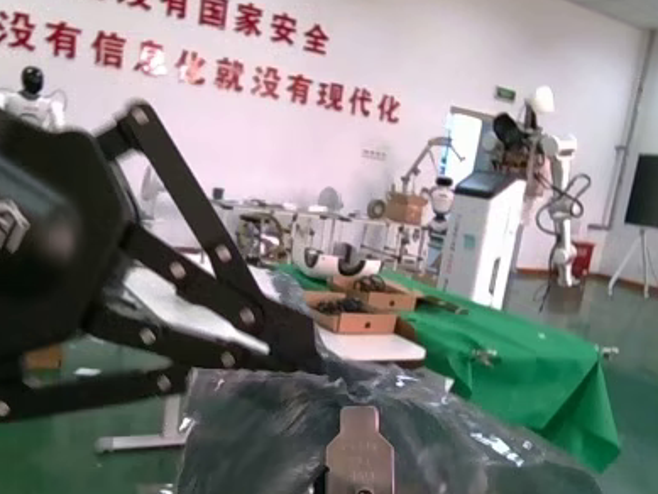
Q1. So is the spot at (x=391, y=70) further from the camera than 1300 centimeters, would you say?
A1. No

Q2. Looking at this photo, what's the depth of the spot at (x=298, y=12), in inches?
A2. 259.5 inches

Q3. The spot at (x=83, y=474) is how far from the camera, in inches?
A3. 87.0 inches

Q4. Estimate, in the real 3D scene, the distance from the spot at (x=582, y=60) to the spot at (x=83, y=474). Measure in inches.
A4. 286.2 inches

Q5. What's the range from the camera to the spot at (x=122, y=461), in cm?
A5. 233.5 centimeters

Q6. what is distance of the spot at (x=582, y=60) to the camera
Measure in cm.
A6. 773.8 centimeters

